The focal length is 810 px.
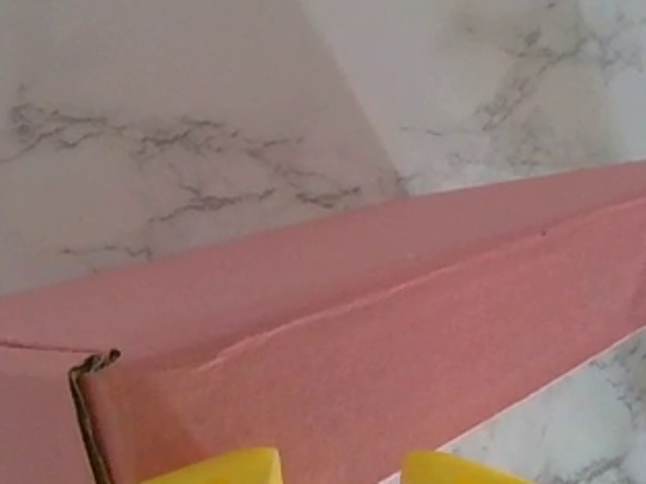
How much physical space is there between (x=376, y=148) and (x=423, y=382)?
0.611 ft

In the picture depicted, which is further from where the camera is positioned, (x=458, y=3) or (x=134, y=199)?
(x=458, y=3)

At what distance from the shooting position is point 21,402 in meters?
0.107

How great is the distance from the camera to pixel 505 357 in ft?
0.440

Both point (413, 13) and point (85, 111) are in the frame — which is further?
point (413, 13)

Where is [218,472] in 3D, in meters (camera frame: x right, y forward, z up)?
(-0.011, 0.084, -0.024)

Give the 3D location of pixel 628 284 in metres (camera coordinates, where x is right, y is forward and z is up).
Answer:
(0.061, 0.159, -0.008)

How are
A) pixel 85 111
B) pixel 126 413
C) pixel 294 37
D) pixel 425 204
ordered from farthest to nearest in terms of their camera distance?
pixel 294 37 > pixel 425 204 > pixel 85 111 > pixel 126 413

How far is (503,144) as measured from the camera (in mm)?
352

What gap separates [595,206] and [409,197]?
14.3 cm

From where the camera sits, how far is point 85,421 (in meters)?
0.094

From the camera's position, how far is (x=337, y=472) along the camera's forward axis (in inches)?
4.37

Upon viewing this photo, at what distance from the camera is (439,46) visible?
329 mm

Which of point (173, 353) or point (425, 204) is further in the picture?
point (425, 204)

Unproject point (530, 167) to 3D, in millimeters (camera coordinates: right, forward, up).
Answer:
(94, 364, 34)

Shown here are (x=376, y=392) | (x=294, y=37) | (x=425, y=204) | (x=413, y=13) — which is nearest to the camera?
(x=376, y=392)

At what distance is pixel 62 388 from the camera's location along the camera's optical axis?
9.7cm

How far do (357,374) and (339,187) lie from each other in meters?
0.177

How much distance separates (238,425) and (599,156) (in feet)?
1.137

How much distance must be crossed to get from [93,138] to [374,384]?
0.140m

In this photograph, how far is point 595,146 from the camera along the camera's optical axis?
1.326 feet

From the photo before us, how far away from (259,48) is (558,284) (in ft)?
0.512

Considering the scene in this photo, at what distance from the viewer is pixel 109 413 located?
0.092 meters
